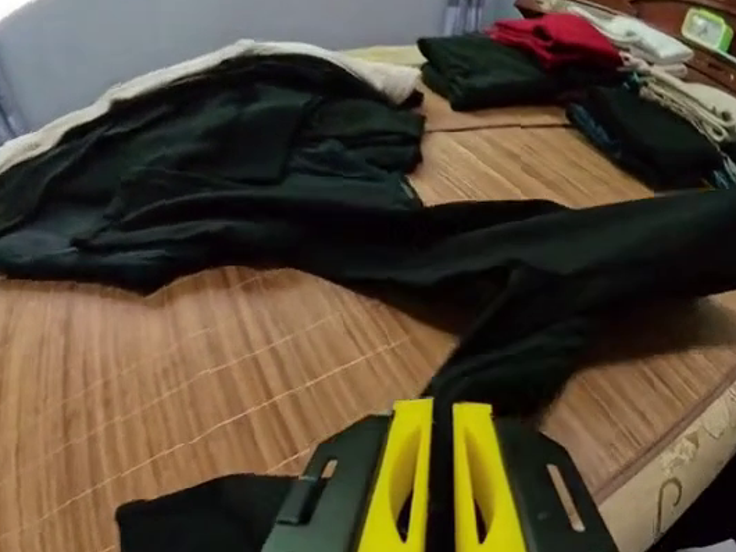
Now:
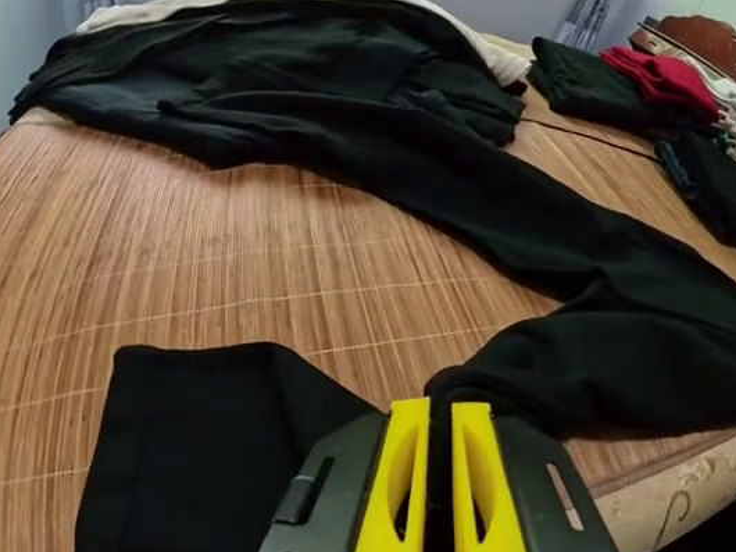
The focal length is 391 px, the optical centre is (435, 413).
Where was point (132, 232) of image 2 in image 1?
[91, 385]
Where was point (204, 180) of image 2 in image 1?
[139, 309]
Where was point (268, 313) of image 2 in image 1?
[233, 435]
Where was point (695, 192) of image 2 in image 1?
[618, 149]
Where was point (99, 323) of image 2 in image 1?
[91, 485]
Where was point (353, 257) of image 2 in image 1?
[295, 351]
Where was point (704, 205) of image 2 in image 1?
[631, 159]
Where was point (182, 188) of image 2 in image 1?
[122, 324]
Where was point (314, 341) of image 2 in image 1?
[281, 450]
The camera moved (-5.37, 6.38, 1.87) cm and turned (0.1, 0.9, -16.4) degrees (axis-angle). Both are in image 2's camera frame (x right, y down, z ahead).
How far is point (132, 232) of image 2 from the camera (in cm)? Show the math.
In image 1: (91, 385)
Lens distortion: too large to triangulate
Depth by eye ~ 38.3 cm
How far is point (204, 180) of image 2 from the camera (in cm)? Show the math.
In image 1: (139, 309)
Lens distortion: too large to triangulate
Depth by eye ~ 45.4 cm
